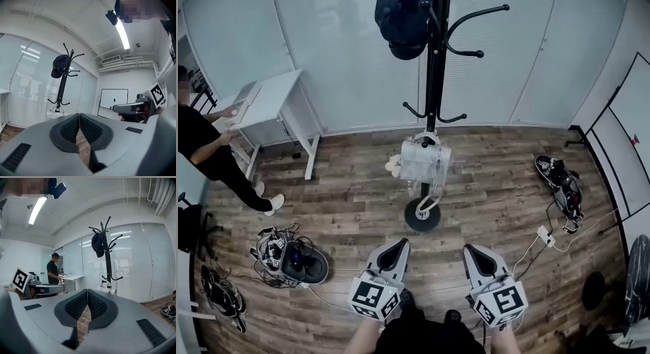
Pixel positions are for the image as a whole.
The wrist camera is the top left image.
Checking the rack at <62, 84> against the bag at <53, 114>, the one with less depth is the bag.
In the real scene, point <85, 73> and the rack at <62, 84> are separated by 187 centimetres, point to point.
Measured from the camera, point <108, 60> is 226 centimetres away.
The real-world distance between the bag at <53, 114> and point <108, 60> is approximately 273 centimetres.
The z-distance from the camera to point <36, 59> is 86 centimetres.
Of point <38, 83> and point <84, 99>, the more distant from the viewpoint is point <84, 99>.
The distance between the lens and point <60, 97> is 45 centimetres.
